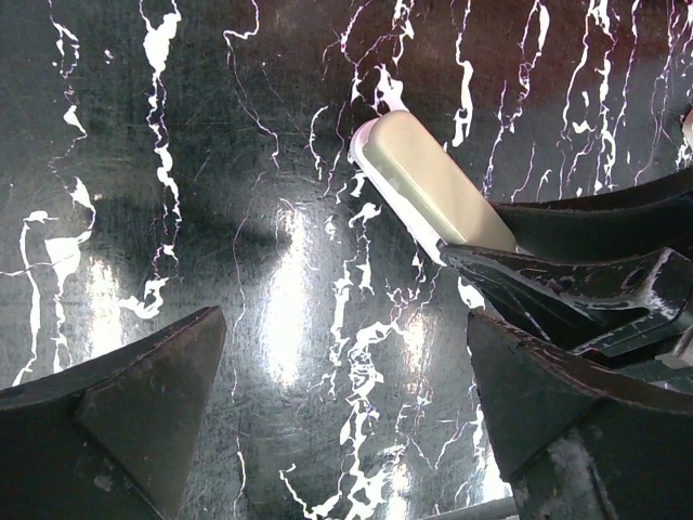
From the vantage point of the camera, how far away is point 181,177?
0.210m

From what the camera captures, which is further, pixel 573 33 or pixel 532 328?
pixel 573 33

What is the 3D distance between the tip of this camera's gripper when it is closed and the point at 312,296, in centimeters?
10.3

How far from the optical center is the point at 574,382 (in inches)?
3.25

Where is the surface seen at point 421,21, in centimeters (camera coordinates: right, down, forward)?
(4.3, -14.3, 24.7)

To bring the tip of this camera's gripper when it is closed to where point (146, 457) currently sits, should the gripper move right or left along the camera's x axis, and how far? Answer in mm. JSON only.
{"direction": "left", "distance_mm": 44}

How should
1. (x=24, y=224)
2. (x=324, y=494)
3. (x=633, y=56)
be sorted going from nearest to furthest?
(x=24, y=224) < (x=324, y=494) < (x=633, y=56)

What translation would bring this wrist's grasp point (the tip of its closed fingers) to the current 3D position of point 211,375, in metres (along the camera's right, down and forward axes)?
(-0.044, 0.018, -0.009)

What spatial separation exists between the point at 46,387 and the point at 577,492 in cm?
10.2

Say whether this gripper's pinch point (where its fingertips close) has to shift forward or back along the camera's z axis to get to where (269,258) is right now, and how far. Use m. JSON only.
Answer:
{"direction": "forward", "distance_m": 0.087}

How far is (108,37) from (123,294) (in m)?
0.119

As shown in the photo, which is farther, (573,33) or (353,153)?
(573,33)

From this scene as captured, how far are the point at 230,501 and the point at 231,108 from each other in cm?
22.6

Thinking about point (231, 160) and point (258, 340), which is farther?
point (258, 340)

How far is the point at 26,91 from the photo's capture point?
180 millimetres

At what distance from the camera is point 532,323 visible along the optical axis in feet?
0.685

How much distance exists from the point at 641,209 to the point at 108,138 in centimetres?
23.3

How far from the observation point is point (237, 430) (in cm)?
24.7

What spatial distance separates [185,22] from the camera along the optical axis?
199 mm

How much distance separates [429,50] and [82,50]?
0.182 meters

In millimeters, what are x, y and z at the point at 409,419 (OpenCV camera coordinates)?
(44, 110, 297)

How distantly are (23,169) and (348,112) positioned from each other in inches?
6.29

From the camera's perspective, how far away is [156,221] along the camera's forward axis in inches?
8.25

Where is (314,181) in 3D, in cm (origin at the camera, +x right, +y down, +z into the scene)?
(-1.9, -4.6, 23.8)

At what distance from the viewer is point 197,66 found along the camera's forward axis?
0.204 m

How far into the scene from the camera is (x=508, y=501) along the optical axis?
0.358m

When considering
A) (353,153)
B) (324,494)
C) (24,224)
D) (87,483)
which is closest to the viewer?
(87,483)
